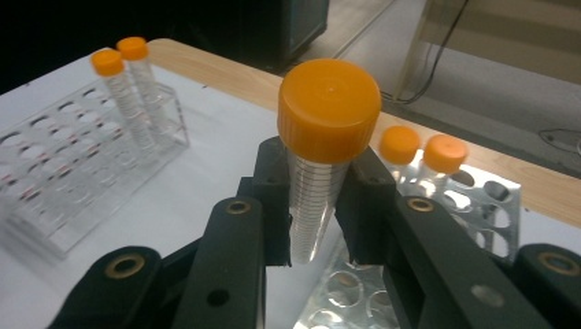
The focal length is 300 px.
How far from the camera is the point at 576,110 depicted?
1578 millimetres

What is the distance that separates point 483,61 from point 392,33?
0.62 metres

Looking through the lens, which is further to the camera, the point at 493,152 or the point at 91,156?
the point at 493,152

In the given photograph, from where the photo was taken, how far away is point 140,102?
0.26 m

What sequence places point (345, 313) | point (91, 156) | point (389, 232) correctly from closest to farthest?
1. point (389, 232)
2. point (345, 313)
3. point (91, 156)

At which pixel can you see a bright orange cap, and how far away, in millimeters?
(329, 108), 50 millimeters

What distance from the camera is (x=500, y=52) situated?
1167mm

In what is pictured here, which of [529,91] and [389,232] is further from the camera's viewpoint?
[529,91]

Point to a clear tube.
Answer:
(311, 206)

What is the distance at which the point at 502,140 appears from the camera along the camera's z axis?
1.39 meters

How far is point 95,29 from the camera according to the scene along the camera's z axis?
101.4cm

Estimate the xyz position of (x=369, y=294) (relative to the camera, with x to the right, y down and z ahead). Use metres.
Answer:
(0.042, 0.070, 0.159)

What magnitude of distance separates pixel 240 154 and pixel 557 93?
2.11 m

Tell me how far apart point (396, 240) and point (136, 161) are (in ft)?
0.88

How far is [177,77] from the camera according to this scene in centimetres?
42.1

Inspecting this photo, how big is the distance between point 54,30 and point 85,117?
90.8cm

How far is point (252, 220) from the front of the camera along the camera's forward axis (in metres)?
0.07

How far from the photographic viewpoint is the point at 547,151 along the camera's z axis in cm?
135.1

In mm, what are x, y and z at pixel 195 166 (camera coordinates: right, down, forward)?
(-99, 2, 311)
